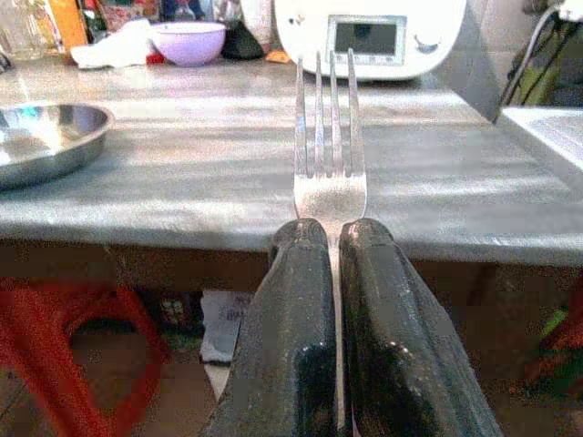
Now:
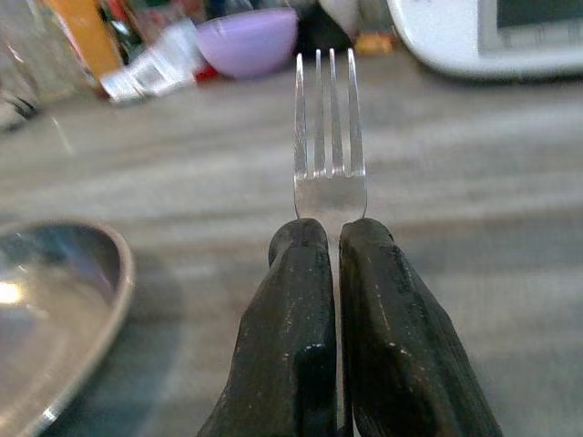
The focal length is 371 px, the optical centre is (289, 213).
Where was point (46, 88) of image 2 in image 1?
[17, 51]
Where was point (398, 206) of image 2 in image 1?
[255, 122]
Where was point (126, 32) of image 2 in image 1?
[94, 20]
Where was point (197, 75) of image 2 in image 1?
[147, 58]
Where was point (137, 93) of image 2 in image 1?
[99, 63]
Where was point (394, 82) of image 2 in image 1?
[282, 78]
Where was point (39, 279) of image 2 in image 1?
[61, 125]
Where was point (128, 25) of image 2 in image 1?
[98, 15]
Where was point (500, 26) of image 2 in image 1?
[336, 50]
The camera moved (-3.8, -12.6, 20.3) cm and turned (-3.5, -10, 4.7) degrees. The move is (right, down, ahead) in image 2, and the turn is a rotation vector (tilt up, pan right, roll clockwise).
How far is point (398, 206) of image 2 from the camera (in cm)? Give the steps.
In image 1: (255, 122)
Lens distortion: small
Without the rotation = (255, 122) rotated by (3.5, 10, -4.7) degrees = (311, 98)
Parallax in y = 98 - 206 = -108 px
Pixels from centre = 98 - 213 = -115 px
Depth = (focal length * move down - pixels from centre * move ahead) / parallax = (371 * (-12.6) - (-115) * 20.3) / (-108) = (-4674.6 - (-2334.5)) / (-108) = -2340.1 / (-108) = 21.7 cm
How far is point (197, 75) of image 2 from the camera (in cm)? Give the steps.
In image 1: (147, 58)
Lens distortion: small
Without the rotation = (147, 58) rotated by (3.5, 10, -4.7) degrees = (202, 49)
Parallax in y = 49 - 75 = -26 px
Pixels from centre = 49 - 213 = -164 px
Depth = (focal length * move down - pixels from centre * move ahead) / parallax = (371 * (-12.6) - (-164) * 20.3) / (-26) = (-4674.6 - (-3329.2)) / (-26) = -1345.4 / (-26) = 51.7 cm
